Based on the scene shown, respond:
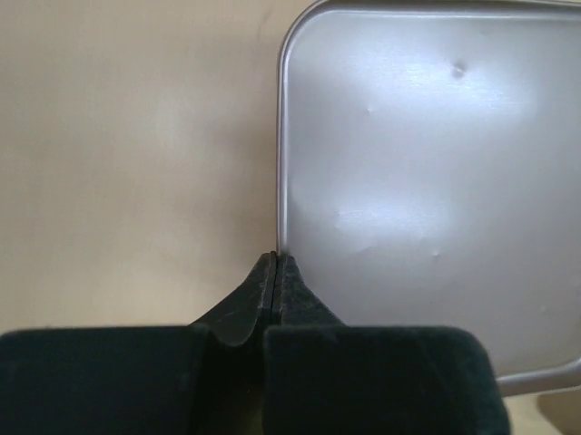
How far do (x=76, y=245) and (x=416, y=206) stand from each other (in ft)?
0.77

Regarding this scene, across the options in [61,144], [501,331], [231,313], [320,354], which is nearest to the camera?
[320,354]

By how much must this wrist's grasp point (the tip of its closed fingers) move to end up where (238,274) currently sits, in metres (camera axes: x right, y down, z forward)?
(-0.036, 0.023, 0.122)

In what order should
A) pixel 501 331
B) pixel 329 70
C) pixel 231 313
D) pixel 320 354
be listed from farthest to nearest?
pixel 501 331, pixel 329 70, pixel 231 313, pixel 320 354

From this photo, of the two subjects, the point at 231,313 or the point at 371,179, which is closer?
the point at 231,313

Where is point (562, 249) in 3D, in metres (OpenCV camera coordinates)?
(0.125, 0.013, 0.163)

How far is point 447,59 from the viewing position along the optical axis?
127 millimetres

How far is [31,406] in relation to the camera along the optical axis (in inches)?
1.15

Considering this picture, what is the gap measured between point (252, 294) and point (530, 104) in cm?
12.9

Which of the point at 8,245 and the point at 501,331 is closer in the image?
the point at 501,331

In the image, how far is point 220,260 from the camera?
10.57 inches

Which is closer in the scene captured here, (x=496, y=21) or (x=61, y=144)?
(x=496, y=21)

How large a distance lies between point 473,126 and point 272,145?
153 millimetres

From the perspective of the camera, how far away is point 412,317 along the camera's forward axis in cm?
16.1

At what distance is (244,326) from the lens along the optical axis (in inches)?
3.00

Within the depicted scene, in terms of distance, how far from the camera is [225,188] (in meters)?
0.26

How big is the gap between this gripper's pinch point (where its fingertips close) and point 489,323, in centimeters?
10.8

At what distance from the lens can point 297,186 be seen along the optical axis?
0.428 ft

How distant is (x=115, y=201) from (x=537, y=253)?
25.7 cm

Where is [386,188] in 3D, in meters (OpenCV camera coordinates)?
(0.036, -0.013, 0.136)

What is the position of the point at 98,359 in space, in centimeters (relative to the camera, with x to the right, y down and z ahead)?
(-1.7, 1.2, 3.1)

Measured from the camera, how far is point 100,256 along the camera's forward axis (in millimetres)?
256

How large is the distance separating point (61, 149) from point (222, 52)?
0.427 feet

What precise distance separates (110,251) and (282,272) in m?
0.19

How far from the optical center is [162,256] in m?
0.26

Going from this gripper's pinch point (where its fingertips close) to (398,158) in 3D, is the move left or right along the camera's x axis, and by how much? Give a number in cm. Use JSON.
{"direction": "right", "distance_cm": 4.6}

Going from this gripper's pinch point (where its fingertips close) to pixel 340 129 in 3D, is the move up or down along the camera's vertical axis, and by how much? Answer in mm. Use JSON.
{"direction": "up", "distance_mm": 50}
